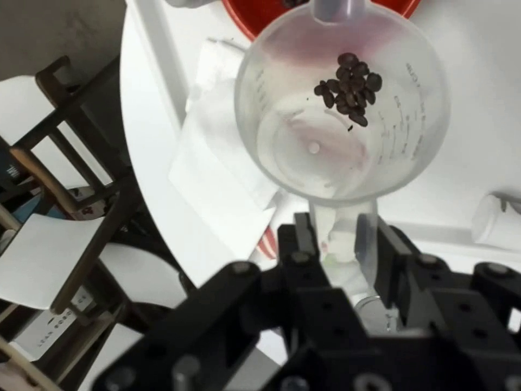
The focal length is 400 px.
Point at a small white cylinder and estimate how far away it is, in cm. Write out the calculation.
Position in the image: (514, 226)
Edges: (509, 249), (518, 202)
Size in pixels = sqrt((518 - 509)**2 + (249 - 202)**2) = 48 px
Real size ~ 4.3 cm
Distance = focal length * real size / size in pixels = 400 * 4.3 / 48 = 35.8 cm
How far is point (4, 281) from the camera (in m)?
1.207
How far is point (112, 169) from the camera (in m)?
1.223
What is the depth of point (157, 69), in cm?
45.4
